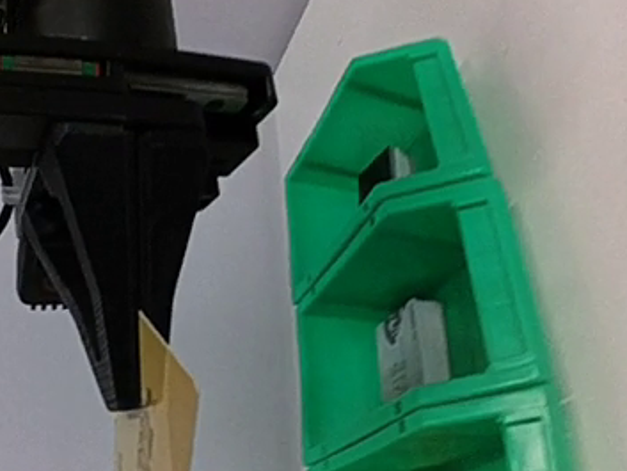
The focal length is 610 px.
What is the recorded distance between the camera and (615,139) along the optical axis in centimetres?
28.5

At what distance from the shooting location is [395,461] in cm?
33.3

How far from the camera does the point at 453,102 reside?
1.208 feet

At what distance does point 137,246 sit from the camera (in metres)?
0.155

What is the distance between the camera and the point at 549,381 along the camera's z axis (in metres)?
0.271

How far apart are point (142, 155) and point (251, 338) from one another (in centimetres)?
52.2

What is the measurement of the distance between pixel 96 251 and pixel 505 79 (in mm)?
309

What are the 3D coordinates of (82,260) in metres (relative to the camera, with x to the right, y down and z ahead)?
(-0.060, 0.006, 0.150)

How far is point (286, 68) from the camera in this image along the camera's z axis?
2.626 ft

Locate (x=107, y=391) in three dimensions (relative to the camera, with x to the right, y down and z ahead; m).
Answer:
(-0.057, 0.044, 0.158)

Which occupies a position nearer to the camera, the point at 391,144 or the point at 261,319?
the point at 391,144

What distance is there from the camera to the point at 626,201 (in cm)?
27.5

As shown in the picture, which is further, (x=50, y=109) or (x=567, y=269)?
(x=567, y=269)

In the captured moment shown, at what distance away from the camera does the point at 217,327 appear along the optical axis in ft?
2.141

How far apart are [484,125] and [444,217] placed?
0.087m

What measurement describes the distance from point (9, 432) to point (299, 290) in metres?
0.314

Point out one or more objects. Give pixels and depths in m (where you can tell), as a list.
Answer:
- silver-grey card (414,347): 0.390 m
- black card (380,171)

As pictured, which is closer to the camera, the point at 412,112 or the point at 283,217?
the point at 412,112
